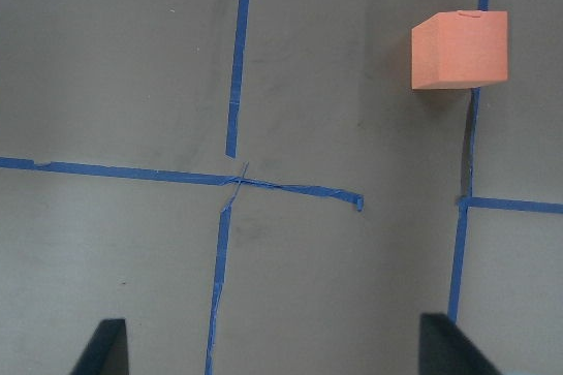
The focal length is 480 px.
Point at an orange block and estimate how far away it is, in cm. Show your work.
Pixel: (458, 47)
Edges: (460, 10), (460, 87)
Apparent span = 87 − 10 = 77 px
True span ≈ 6.6 cm
Distance = focal length × true span ÷ apparent span = 480 × 6.6 ÷ 77 = 41.1 cm
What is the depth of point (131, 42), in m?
0.462
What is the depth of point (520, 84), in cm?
47.5
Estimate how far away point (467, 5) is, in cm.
47.0
